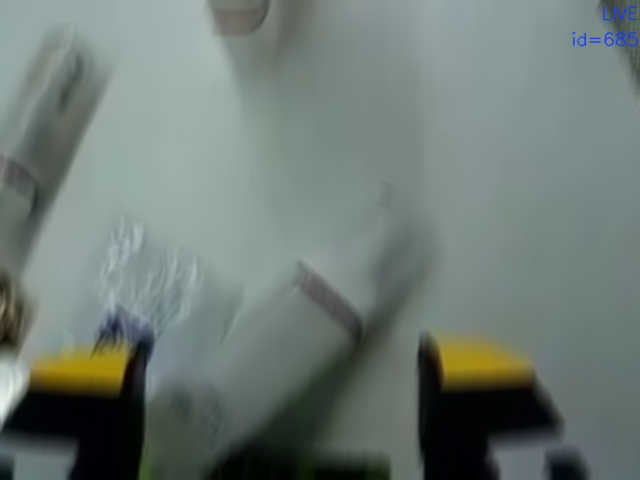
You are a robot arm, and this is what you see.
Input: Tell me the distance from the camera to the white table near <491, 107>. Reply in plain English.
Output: In this image, the depth of the white table near <491, 107> is roughly 18.8 centimeters.
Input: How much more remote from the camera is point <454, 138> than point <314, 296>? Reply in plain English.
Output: Taking point <314, 296> as the reference, point <454, 138> is farther away by 5.4 centimeters.
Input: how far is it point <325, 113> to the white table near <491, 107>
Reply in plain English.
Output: Measured in 3D, the distance from point <325, 113> to the white table near <491, 107> is 7.9 centimeters.
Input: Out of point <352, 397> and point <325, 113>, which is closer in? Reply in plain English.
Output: Between point <352, 397> and point <325, 113>, the one that comes first in depth is point <352, 397>.
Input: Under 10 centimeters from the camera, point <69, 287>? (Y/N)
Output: N
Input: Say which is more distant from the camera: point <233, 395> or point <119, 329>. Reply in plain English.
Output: Of point <233, 395> and point <119, 329>, the one farther from the camera is point <119, 329>.
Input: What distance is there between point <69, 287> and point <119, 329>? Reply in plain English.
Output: From point <69, 287> to point <119, 329> it is 3.1 centimeters.
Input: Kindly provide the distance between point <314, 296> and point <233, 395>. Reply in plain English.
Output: The Euclidean distance from point <314, 296> to point <233, 395> measures 3.8 centimeters.
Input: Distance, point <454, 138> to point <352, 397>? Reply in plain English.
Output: Straight-line distance, point <454, 138> to point <352, 397>: 11.5 centimeters.
